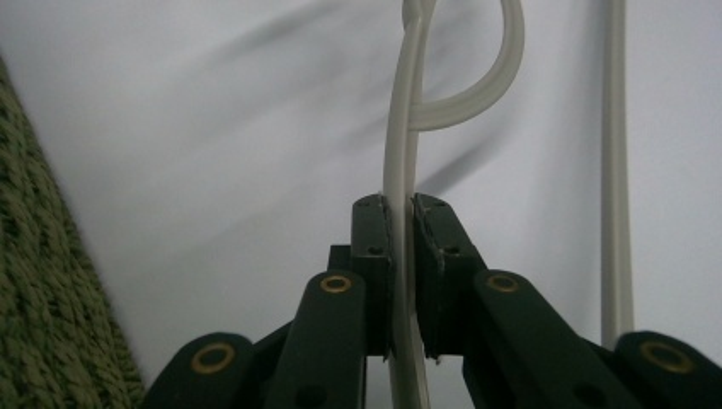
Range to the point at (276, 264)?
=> Looks like 14.6 cm.
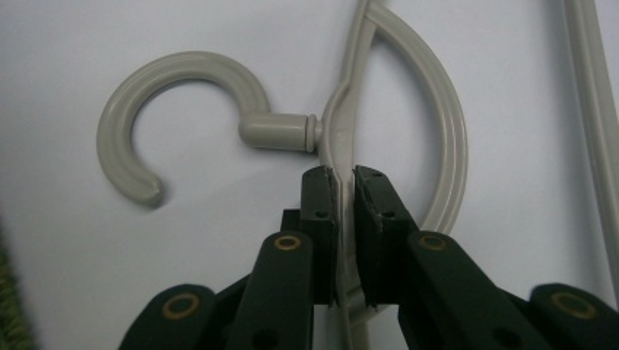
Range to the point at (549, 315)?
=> Looks like 5.4 cm.
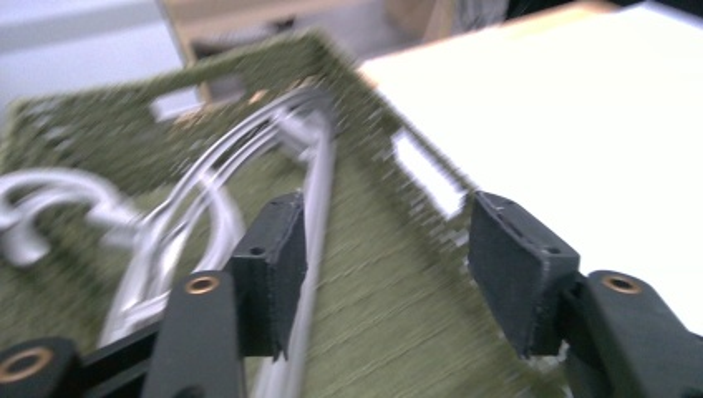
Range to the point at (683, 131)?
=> Looks like 40.0 cm.
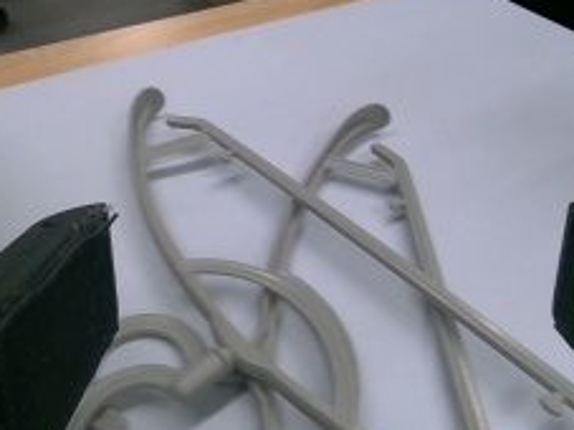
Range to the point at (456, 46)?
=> Looks like 53.5 cm.
